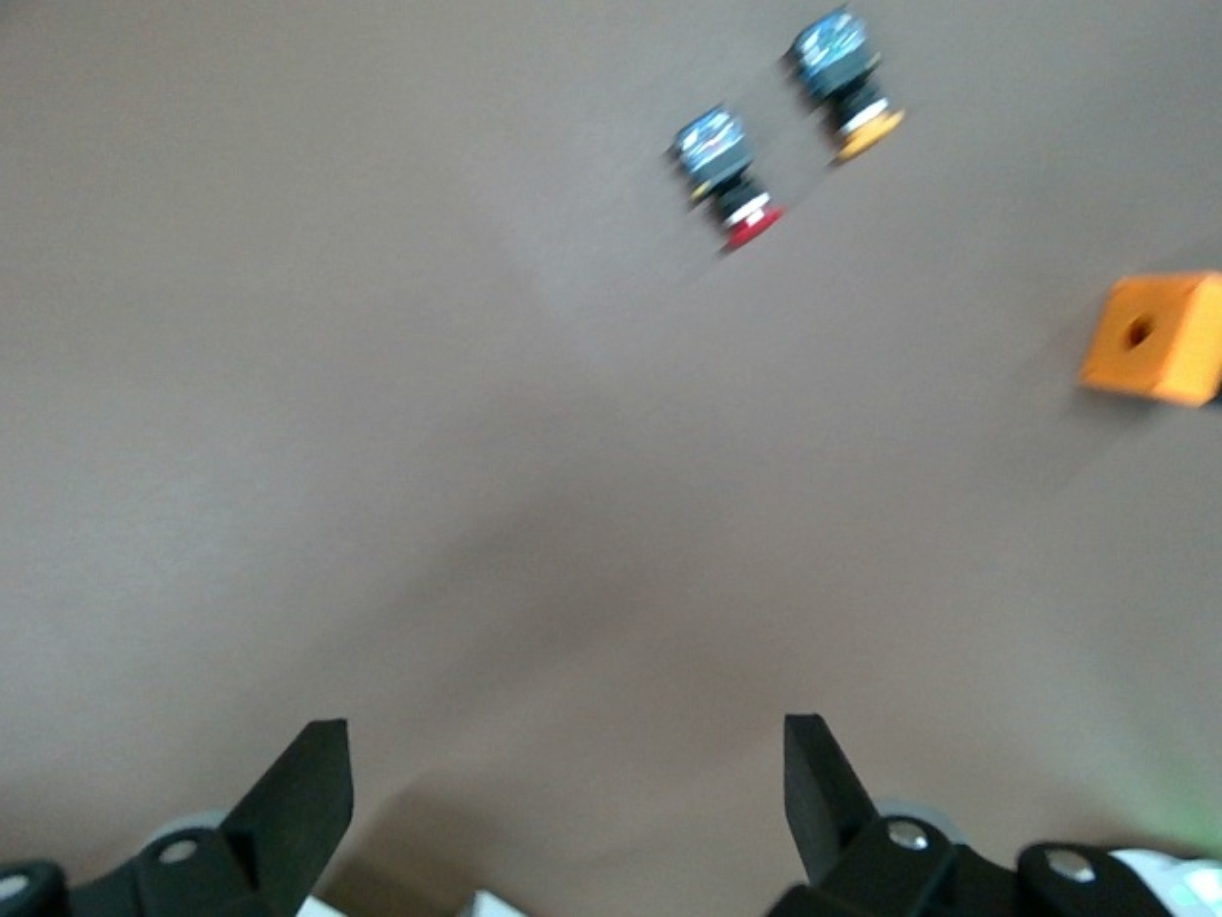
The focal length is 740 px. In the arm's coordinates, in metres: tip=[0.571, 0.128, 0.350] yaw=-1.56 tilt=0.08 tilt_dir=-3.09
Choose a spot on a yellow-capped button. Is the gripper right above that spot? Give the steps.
Yellow-capped button: at (852, 81)
Where the gripper would land: (592, 448)
Error right in the image ≈ 0.165 m
Error up in the image ≈ 0.232 m
Image right, in the arm's axes = (cos(yaw), sin(yaw)) = (cos(-1.56), sin(-1.56)) = (0.011, -1.000)
Image up, in the arm's axes = (-sin(yaw), cos(yaw)) = (1.000, 0.011)
Move = error right · image right + error up · image up = 0.165 · (0.011, -1.000) + 0.232 · (1.000, 0.011) = (0.234, -0.162) m
New position = tip + move = (0.571, 0.128) + (0.234, -0.162) = (0.805, -0.034) m
Distance to move = √(0.234² + (-0.162)²) = 0.285 m
Lined up (within 0.02 m)? 0.285 ≥ 0.02, so no
